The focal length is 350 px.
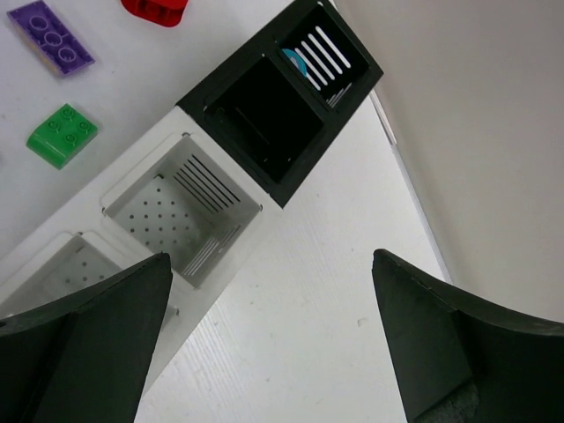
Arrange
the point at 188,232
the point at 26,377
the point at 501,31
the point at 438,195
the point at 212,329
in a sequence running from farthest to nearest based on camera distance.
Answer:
the point at 438,195 > the point at 501,31 > the point at 212,329 > the point at 188,232 > the point at 26,377

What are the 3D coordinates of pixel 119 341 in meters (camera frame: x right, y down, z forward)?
(-0.049, 0.038, 0.102)

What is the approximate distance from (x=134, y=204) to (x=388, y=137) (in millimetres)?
398

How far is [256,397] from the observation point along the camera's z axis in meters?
0.37

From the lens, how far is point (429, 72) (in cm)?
47.7

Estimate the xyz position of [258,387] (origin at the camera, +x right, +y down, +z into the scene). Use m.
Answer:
(-0.027, 0.185, 0.369)

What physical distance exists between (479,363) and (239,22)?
17.79 inches

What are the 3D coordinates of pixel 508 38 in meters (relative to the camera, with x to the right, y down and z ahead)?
(0.253, -0.199, 0.389)

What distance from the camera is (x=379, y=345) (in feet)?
1.51

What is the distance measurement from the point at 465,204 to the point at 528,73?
0.626 feet

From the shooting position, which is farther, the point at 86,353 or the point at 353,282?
the point at 353,282

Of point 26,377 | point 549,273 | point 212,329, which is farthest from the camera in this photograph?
point 549,273

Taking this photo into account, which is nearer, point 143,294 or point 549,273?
point 143,294

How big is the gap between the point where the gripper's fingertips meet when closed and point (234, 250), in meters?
0.10

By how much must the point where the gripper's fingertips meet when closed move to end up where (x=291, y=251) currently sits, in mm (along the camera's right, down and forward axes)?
(14, 25, 264)

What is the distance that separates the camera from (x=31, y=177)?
0.30m

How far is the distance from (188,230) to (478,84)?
394 millimetres

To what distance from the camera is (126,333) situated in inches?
4.20

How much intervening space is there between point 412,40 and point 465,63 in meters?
0.08

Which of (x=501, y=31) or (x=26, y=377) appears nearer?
(x=26, y=377)

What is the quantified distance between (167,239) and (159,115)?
132mm

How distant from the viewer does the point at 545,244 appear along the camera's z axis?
445mm

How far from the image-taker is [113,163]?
0.21 metres

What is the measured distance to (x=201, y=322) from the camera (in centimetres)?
35.0

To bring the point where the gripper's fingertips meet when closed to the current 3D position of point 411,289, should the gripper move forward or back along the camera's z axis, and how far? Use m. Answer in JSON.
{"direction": "back", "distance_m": 0.045}

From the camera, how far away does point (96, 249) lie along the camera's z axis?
201 mm

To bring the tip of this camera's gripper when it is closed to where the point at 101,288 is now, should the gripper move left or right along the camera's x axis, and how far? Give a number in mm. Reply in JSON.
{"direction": "left", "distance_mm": 48}
